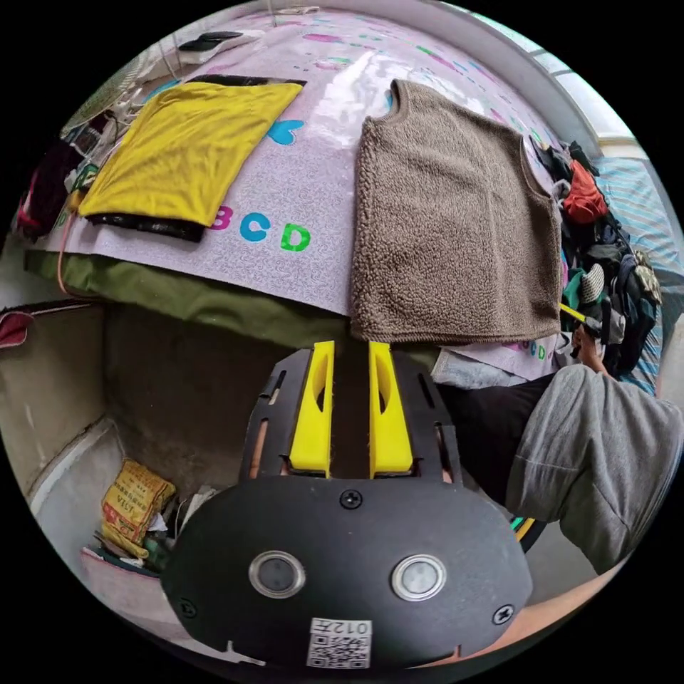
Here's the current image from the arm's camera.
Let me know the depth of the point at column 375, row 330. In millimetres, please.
283 millimetres from the camera.
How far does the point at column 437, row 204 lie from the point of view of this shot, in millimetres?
I'd estimate 279 millimetres.
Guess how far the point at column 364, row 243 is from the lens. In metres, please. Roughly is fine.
That's 0.26 metres.
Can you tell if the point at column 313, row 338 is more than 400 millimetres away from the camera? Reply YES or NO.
NO
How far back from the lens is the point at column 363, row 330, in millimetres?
279 millimetres from the camera.
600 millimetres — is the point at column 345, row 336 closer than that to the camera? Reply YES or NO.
YES
